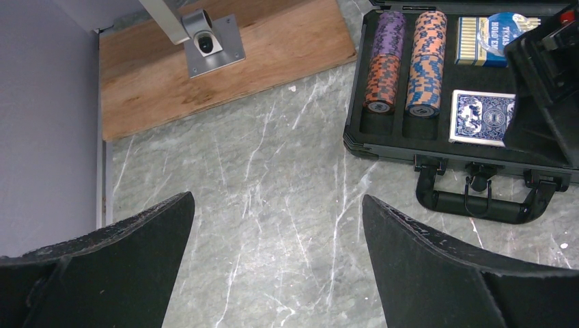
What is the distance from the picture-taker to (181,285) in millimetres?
410

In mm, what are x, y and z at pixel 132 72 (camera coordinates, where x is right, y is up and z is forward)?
(-279, 166, 521)

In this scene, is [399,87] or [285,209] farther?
[285,209]

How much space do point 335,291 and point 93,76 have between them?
0.603m

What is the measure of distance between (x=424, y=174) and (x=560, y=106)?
0.537 feet

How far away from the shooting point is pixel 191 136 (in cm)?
47.6

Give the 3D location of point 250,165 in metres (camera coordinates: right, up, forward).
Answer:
(-0.056, 0.001, 0.441)

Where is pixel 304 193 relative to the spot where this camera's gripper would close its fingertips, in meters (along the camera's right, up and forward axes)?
(0.029, -0.021, 0.264)

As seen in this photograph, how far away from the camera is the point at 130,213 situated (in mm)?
458

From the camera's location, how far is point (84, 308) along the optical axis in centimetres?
7.1

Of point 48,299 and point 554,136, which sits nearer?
point 48,299

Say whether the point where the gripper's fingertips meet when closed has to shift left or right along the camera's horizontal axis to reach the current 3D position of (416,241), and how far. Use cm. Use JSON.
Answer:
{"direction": "right", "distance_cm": 4.4}

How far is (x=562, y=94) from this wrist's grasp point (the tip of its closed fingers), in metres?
0.204

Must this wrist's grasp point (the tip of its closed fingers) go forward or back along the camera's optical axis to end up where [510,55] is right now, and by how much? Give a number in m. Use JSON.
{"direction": "forward", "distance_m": 0.052}

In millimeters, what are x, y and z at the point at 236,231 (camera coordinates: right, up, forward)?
(-74, -93, 416)

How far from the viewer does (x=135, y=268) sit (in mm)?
94

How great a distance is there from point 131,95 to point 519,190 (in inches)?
23.49

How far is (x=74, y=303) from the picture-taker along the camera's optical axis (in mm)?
68

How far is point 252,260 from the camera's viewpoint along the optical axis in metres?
0.401

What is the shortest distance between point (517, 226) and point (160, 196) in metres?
0.486

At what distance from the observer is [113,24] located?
1.947 ft

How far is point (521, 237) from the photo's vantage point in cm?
34.7

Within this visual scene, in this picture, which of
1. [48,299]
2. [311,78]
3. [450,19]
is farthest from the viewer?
[311,78]

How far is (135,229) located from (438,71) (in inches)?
14.69

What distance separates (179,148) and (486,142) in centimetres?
42.3

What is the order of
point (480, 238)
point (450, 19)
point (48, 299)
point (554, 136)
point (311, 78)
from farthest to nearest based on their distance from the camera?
point (311, 78)
point (450, 19)
point (480, 238)
point (554, 136)
point (48, 299)

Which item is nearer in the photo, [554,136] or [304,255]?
[554,136]
